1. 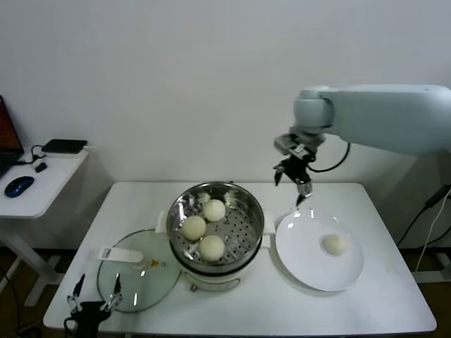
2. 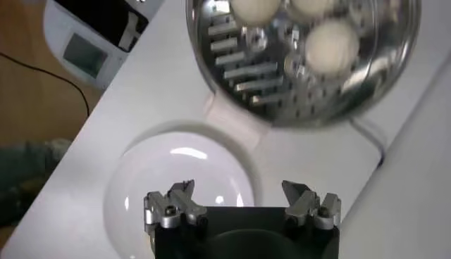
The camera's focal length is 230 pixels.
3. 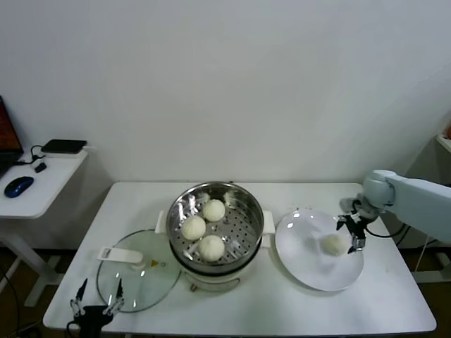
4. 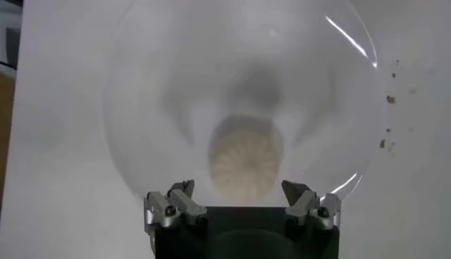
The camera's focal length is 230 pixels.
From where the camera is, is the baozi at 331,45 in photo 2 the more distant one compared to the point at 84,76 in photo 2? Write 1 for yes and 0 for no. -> 0
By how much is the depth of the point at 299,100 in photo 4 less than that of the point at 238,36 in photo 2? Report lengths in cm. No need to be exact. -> 8 cm
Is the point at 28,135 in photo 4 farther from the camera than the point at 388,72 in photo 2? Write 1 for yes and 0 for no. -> 0
